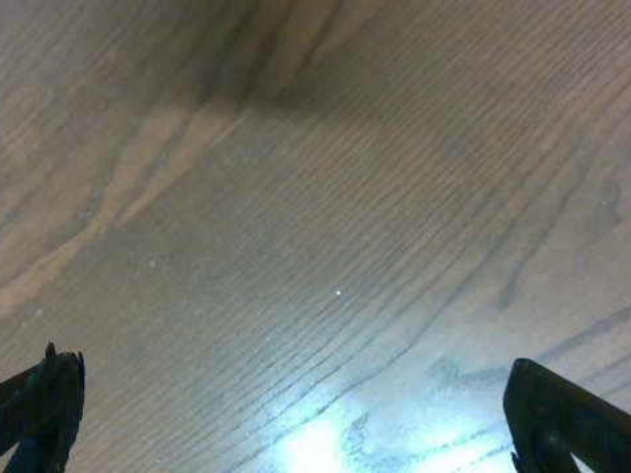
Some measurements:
Query: How far away does the point at (149, 92) sit from the point where this was shot?
Result: 24.9 cm
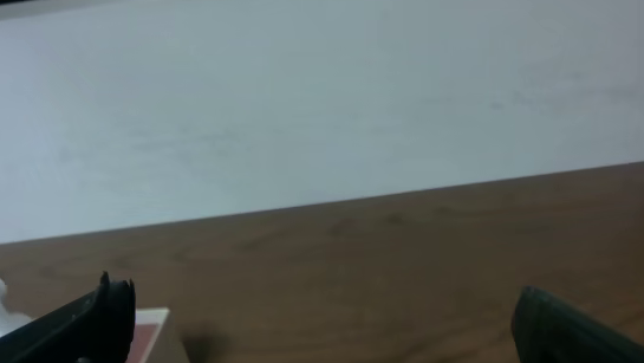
Query: How far away does the point at (368, 135) sit from the point where this was shot?
Result: 60.4 cm
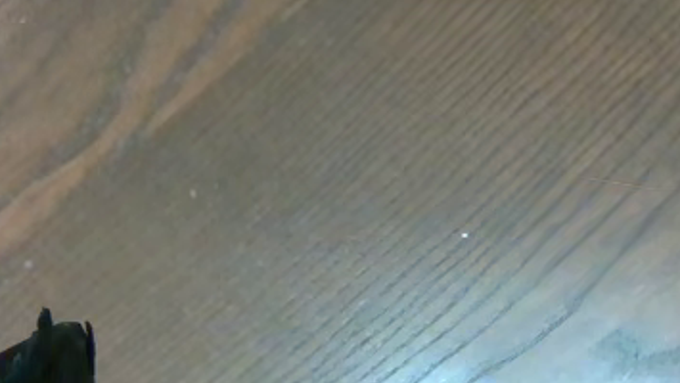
Query: How far away does the point at (407, 152) sit from the point where this was shot?
Result: 24.9 cm
